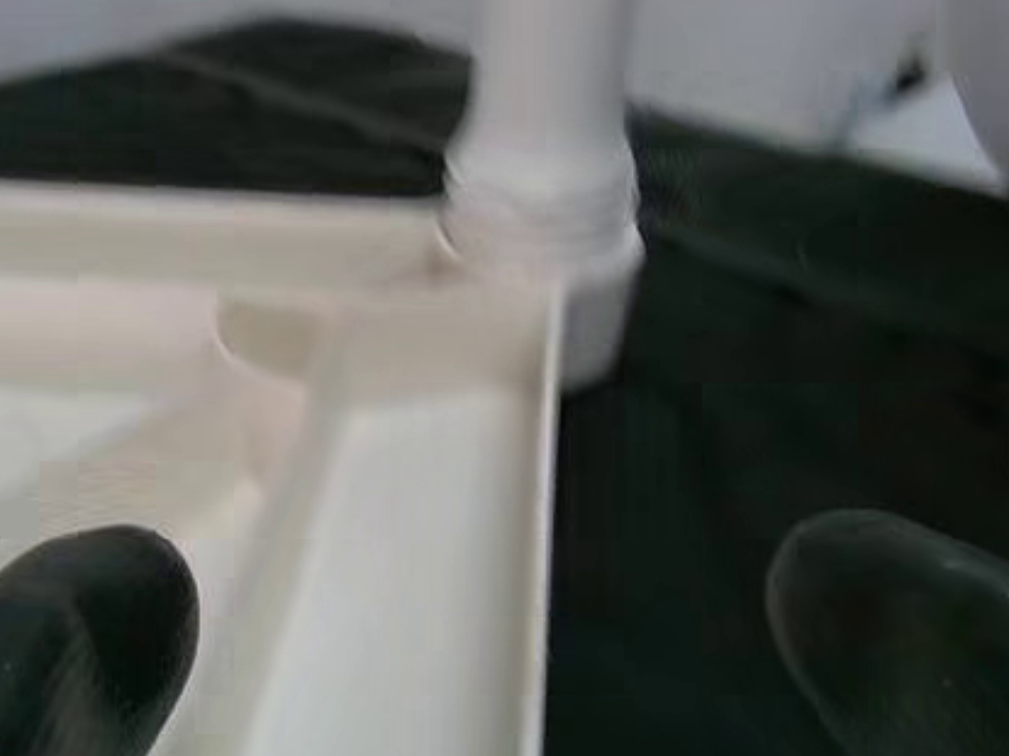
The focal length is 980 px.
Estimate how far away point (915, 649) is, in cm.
7.9
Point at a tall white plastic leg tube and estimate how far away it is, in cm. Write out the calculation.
Pixel: (544, 184)
Edge pixels: (452, 150), (630, 151)
Size in pixels = √((630 − 452)² + (151 − 150)²) = 178 px
Actual size ≈ 4.5 cm
Distance = focal length × actual size / size in pixels = 980 × 4.5 / 178 = 24.8 cm
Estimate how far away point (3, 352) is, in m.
0.251
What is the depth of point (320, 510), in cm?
22.0
